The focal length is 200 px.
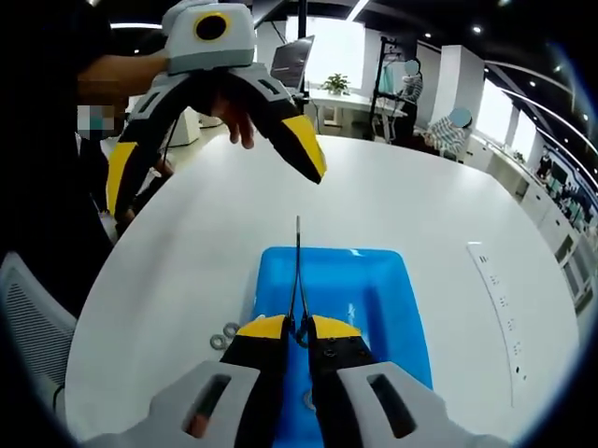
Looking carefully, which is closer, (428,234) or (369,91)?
(428,234)

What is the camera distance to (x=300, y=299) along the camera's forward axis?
0.595ft

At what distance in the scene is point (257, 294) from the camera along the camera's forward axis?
0.134m

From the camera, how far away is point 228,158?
42.4 centimetres

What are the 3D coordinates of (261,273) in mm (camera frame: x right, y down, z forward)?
(-30, 35, 147)

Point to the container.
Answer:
(374, 299)

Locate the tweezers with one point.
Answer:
[296, 266]

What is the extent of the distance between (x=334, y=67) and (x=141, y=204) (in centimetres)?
388.3

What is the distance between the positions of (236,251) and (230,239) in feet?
0.076

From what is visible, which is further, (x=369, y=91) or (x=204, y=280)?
(x=369, y=91)

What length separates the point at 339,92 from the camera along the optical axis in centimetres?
234.8

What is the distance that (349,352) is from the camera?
0.223 ft

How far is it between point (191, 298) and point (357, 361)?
17.8 centimetres

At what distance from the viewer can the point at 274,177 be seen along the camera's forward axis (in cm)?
35.4

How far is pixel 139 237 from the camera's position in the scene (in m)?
0.229

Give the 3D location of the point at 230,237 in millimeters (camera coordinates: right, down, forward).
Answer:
(-88, 12, 240)

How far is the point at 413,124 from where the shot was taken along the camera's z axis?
171.9 cm

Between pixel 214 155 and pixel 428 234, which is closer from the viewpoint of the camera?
pixel 428 234

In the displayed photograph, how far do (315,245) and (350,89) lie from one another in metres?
4.077
